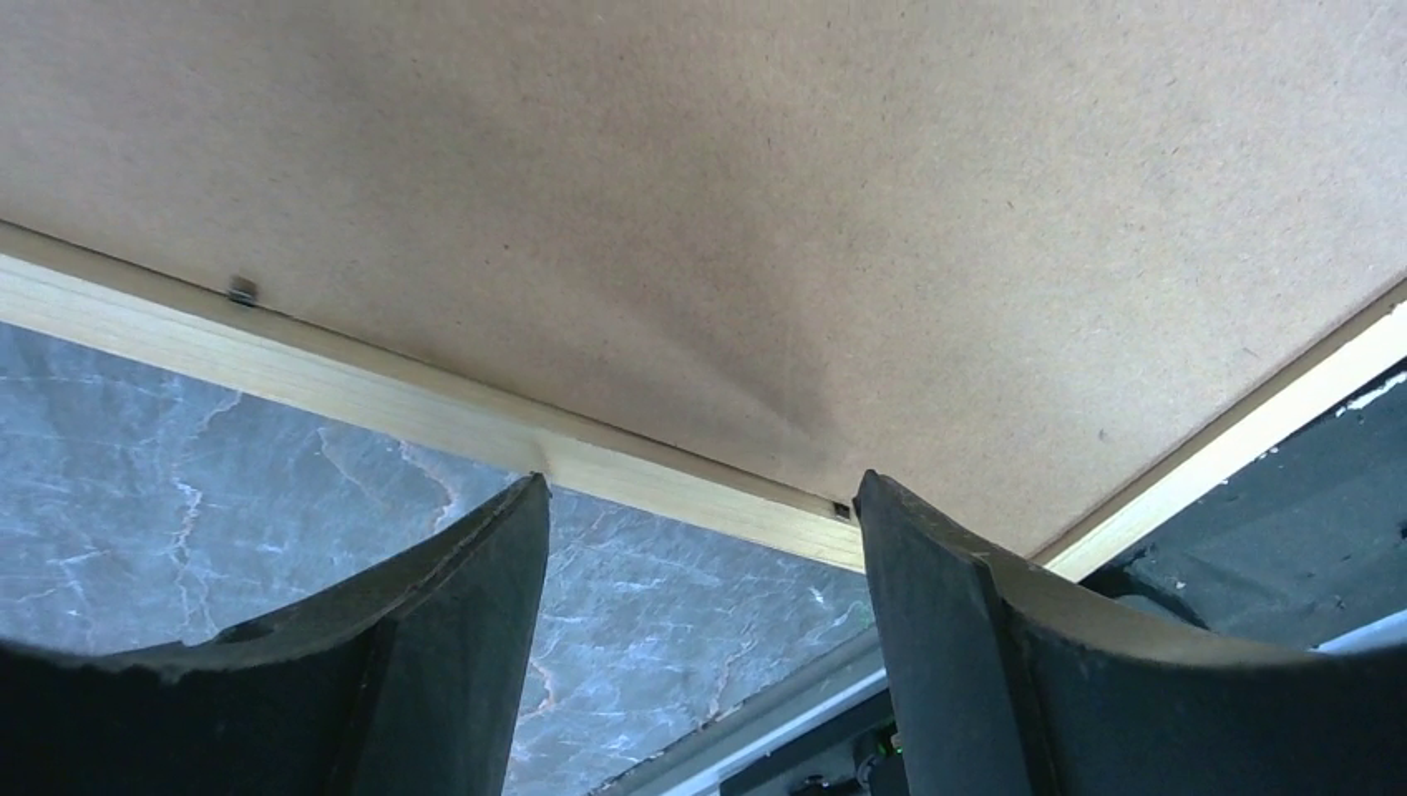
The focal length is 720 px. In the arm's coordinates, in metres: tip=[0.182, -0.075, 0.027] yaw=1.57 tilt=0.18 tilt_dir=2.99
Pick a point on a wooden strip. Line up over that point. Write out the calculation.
Wooden strip: at (80, 297)
Where the gripper would land: (704, 445)
Offset right in the image: about -0.105 m
Offset up in the image: about 0.046 m
Image right, in the arm's axes = (cos(yaw), sin(yaw)) = (cos(1.57), sin(1.57)) = (0.001, 1.000)
Image up, in the arm's axes = (-sin(yaw), cos(yaw)) = (-1.000, 0.001)
Move = offset right * image right + offset up * image up = -0.105 * (0.001, 1.000) + 0.046 * (-1.000, 0.001) = (-0.046, -0.105) m
Target = tip + move = (0.182, -0.075) + (-0.046, -0.105) = (0.136, -0.180) m
Length of the move = sqrt((-0.046)^2 + (-0.105)^2) = 0.115 m
Lined up to begin with (within 0.02 m)? 0.115 >= 0.02, so no
